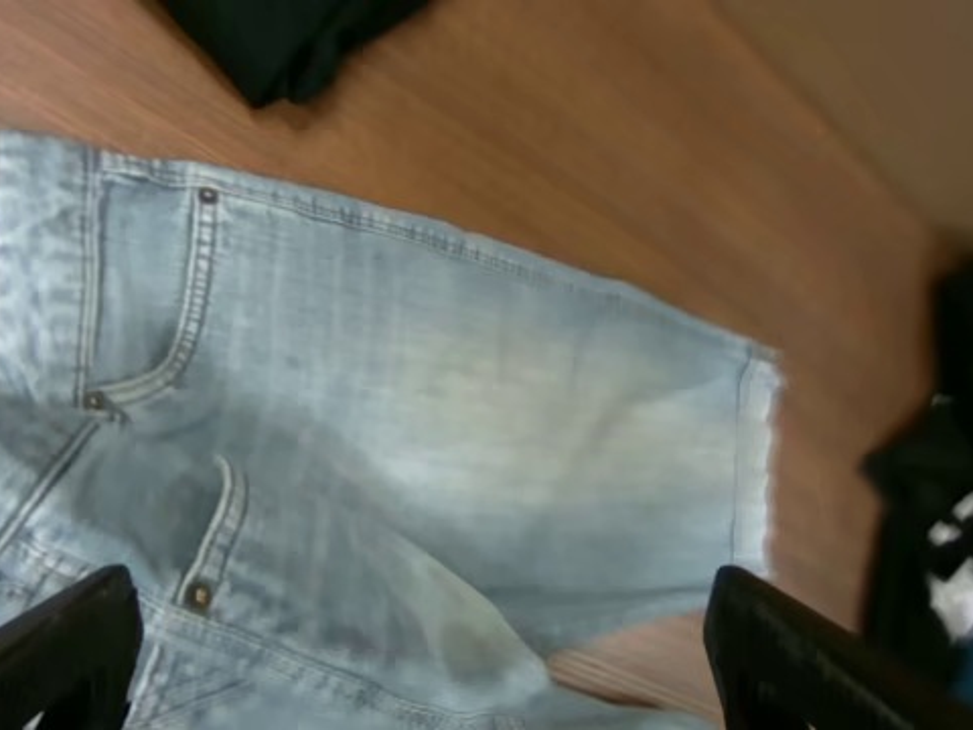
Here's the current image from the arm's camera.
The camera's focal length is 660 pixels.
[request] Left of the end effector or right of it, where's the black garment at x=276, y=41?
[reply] For alignment with the black garment at x=276, y=41, the direction of travel is left.
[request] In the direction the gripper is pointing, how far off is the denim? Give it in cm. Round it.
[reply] The gripper's remaining advance to be level with the denim is 22 centimeters.
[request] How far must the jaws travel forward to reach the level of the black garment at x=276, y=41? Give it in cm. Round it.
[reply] The remaining forward travel before the fingers are even with the black garment at x=276, y=41 is 28 centimeters.
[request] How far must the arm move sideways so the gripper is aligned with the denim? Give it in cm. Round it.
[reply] The sideways correction needed to align the end effector with the denim is 8 centimeters left.
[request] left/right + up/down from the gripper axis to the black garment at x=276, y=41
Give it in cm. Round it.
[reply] In the gripper frame, pointing the fingers straight at the black garment at x=276, y=41 calls for a shift of 7 centimeters left and 7 centimeters up.
